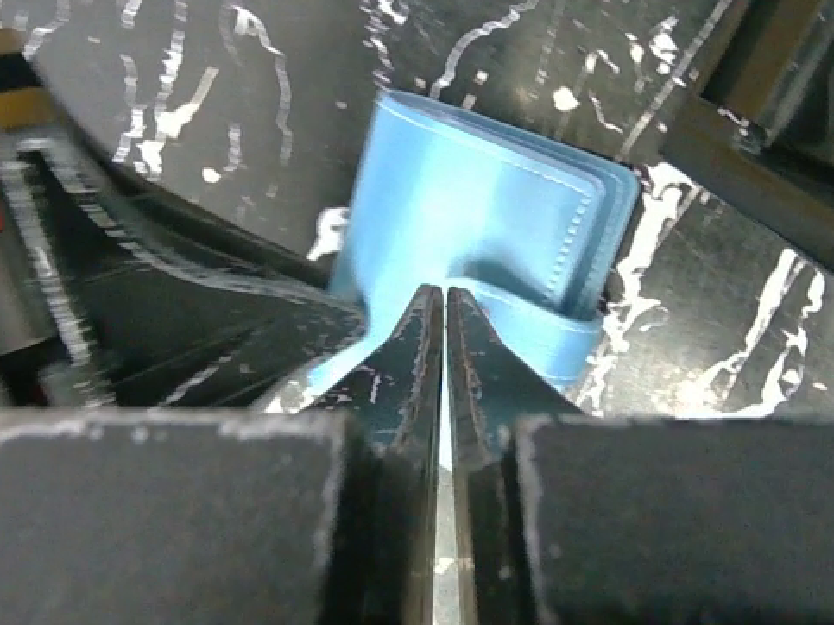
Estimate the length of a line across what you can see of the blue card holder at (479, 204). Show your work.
True span ~ 7.7 cm
Edges: (346, 237), (597, 302)
Span in the image = sqrt((597 - 346)**2 + (302 - 237)**2) = 259 px
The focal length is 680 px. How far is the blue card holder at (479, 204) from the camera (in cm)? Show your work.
Depth = focal length * true span / span in the image = 680 * 7.7 / 259 = 20.2 cm
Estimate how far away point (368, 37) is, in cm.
21.6
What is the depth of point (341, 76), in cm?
22.2
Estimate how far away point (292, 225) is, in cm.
24.0
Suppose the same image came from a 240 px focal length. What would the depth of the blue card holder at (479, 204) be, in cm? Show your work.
Depth = focal length * true span / span in the image = 240 * 7.7 / 259 = 7.1 cm
